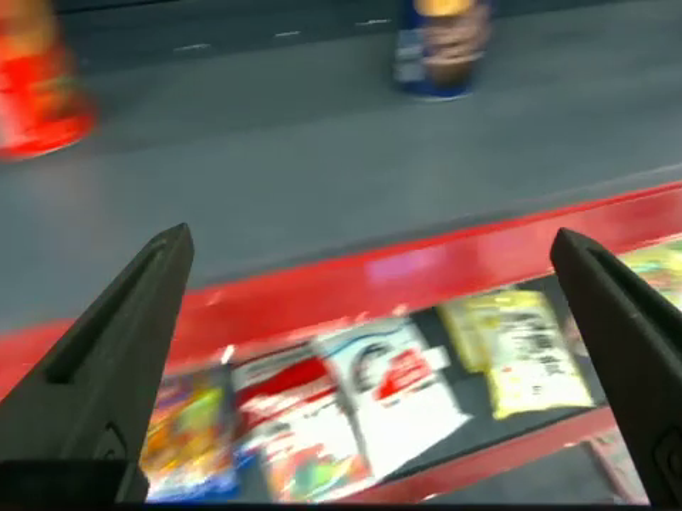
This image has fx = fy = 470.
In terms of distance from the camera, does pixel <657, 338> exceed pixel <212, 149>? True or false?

false

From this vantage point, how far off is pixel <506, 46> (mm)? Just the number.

449

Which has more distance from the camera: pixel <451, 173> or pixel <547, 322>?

pixel <547, 322>

